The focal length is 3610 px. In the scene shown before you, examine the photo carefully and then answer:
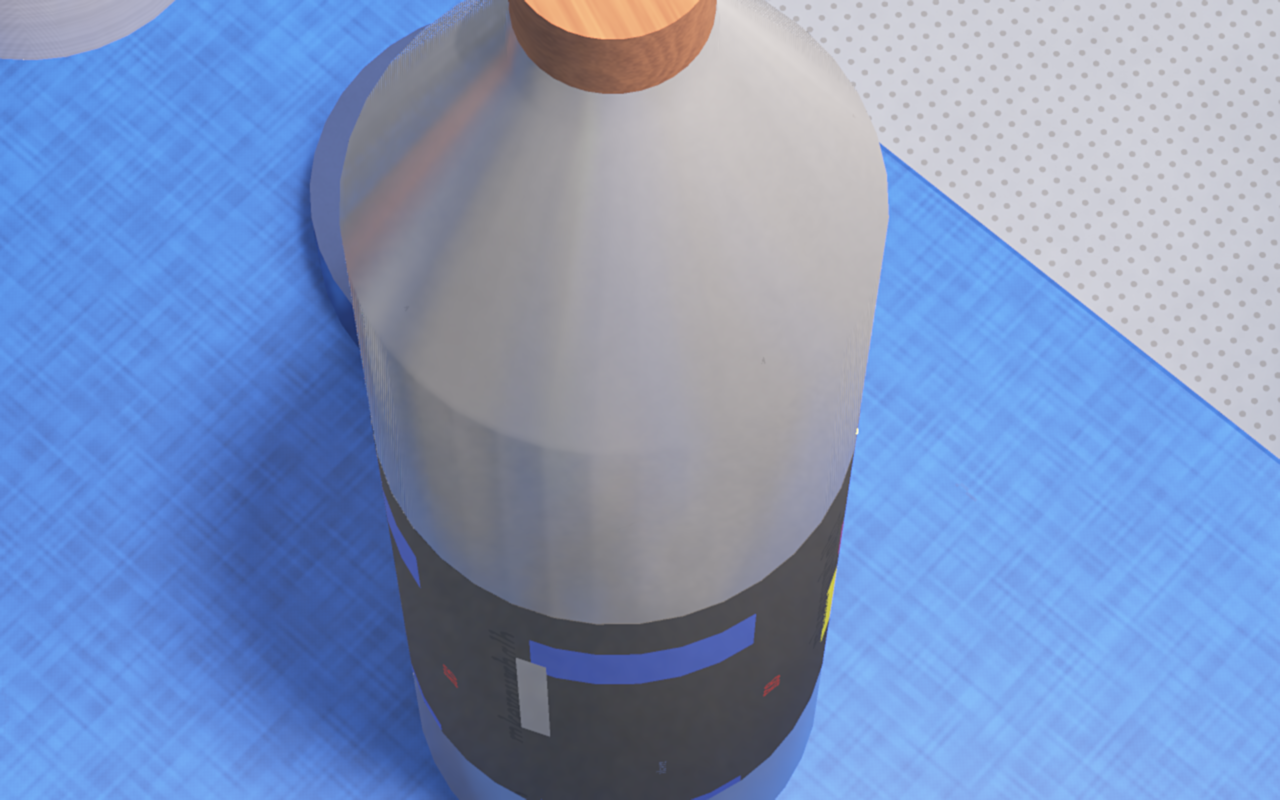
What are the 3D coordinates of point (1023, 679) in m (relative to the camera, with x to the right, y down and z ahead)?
(0.084, 0.061, 0.790)

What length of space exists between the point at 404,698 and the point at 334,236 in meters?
0.105

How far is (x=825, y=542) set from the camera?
655mm

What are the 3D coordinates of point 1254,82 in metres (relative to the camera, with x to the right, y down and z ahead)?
(0.301, -0.155, 1.765)

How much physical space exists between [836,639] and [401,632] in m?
0.096

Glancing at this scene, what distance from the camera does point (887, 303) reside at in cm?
82.6

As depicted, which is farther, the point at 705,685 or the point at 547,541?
the point at 705,685

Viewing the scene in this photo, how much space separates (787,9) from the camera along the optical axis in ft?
5.841

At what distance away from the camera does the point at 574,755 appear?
700 millimetres

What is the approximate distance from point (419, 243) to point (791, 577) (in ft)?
0.408

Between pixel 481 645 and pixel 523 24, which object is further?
pixel 481 645

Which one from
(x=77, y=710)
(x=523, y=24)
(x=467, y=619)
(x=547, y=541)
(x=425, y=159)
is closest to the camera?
(x=523, y=24)

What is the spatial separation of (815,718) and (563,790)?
84 mm

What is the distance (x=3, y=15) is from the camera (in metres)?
0.832

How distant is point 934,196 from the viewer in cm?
83.7

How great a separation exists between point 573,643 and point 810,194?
0.122 metres

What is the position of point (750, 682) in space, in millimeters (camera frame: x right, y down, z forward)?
(21, 53, 683)

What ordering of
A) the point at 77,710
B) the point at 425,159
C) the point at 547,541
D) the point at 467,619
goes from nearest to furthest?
1. the point at 425,159
2. the point at 547,541
3. the point at 467,619
4. the point at 77,710

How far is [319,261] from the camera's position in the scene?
82.8 cm

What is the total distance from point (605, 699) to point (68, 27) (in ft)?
0.844

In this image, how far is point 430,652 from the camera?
69.8 centimetres

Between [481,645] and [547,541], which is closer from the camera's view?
[547,541]

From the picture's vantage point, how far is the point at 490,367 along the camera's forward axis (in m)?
0.554
